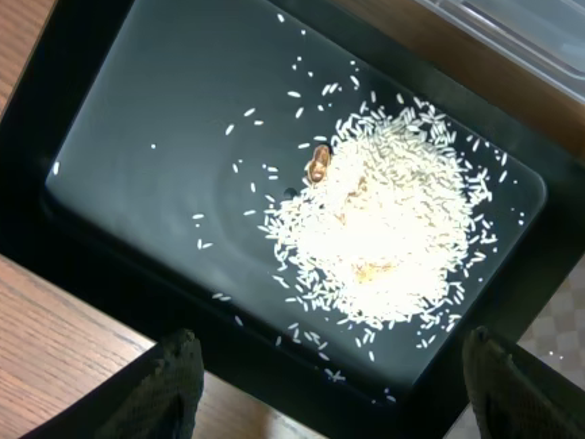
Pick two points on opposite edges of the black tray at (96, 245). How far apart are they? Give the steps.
Actual size ≈ 27.3 cm
Edges: (34, 52), (521, 329)
Apparent size = √((521 − 34)² + (329 − 52)²) = 560 px
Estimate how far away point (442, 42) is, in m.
0.232
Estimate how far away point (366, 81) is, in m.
0.235
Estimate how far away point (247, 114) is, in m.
0.240
